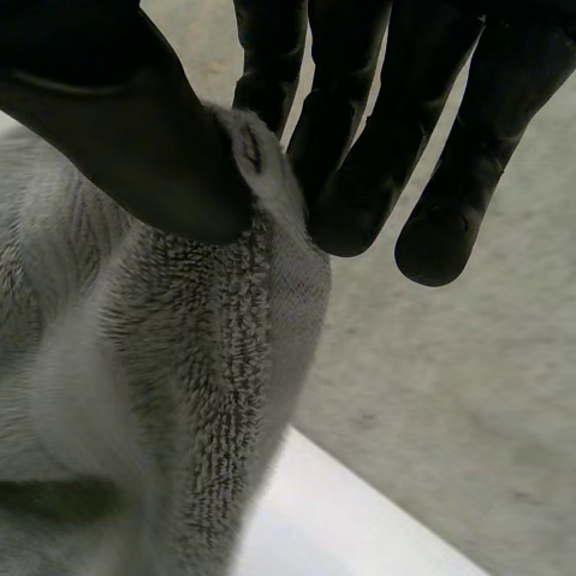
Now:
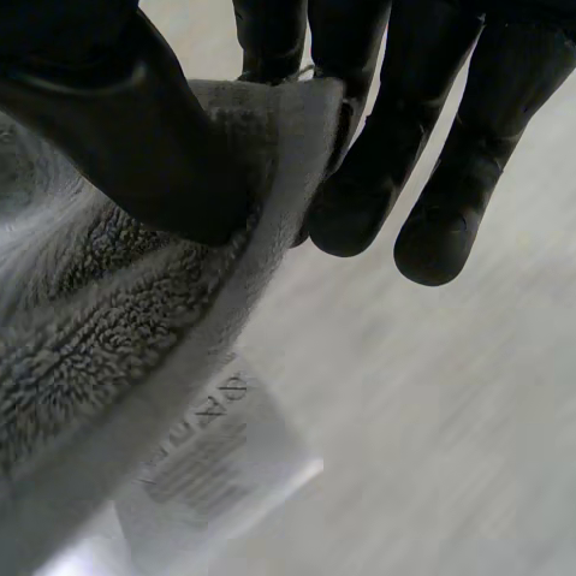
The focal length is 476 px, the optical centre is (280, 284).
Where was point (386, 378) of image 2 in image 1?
[507, 248]
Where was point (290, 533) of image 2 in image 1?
[456, 391]
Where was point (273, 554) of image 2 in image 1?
[447, 410]
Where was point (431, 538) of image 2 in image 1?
out of view
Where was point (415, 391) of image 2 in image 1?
[536, 252]
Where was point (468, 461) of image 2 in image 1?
out of view
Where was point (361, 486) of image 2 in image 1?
[507, 341]
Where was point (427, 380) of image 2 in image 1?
[545, 239]
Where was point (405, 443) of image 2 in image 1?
[538, 297]
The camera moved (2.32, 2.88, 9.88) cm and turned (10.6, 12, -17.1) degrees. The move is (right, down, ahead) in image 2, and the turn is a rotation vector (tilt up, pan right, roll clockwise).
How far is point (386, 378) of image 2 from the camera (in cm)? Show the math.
Same point in image 1: (507, 248)
Lens distortion: small
With the camera's turn undone = (507, 248) rotated by (-10.6, -12, 17.1) degrees = (385, 385)
Shift in y = 385 - 378 = 7 px, too small to triangulate
Estimated depth ≈ 50.2 cm
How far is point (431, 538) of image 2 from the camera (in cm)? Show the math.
Same point in image 1: out of view, so can't triangulate
Estimated depth ≈ 45.8 cm
